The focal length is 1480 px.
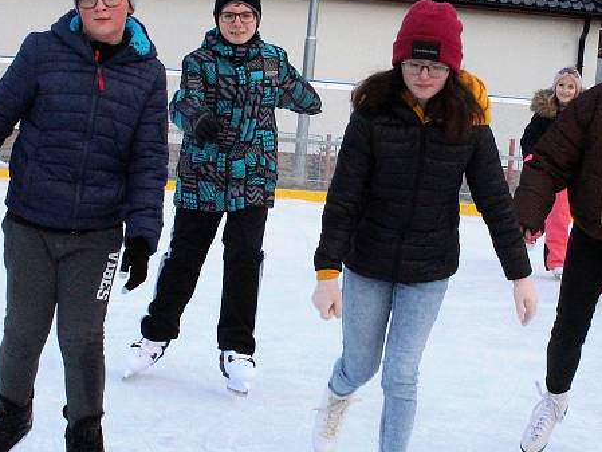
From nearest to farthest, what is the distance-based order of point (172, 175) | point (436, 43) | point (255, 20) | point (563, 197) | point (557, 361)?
point (436, 43), point (557, 361), point (255, 20), point (563, 197), point (172, 175)

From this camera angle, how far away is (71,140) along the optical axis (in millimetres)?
3570

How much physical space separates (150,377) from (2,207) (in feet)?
16.6

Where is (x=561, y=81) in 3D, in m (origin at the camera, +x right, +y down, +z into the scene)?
(1.39, -0.77, 7.91)

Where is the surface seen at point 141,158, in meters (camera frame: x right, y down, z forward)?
(-0.39, -0.16, 3.66)

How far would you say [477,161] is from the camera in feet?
11.9

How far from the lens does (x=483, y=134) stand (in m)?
3.64

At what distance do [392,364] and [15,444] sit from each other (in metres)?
1.02

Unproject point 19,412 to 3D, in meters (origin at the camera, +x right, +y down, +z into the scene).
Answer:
(-0.72, 0.48, 3.83)

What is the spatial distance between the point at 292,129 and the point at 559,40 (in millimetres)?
10980

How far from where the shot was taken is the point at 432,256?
3.62m

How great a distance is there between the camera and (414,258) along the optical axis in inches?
142

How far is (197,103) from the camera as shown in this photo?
16.1 feet

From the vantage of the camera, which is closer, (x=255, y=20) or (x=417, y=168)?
(x=417, y=168)

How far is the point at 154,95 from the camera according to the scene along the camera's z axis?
3679 millimetres

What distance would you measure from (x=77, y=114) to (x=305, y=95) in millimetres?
1694

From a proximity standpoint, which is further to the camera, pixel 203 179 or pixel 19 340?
pixel 203 179

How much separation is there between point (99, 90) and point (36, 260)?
45cm

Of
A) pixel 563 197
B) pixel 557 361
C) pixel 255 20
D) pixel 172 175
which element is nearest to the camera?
pixel 557 361

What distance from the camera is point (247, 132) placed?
16.5ft

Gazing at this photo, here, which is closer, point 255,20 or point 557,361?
point 557,361

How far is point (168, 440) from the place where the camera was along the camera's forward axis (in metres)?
4.49

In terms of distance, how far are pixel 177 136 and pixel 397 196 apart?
824 centimetres
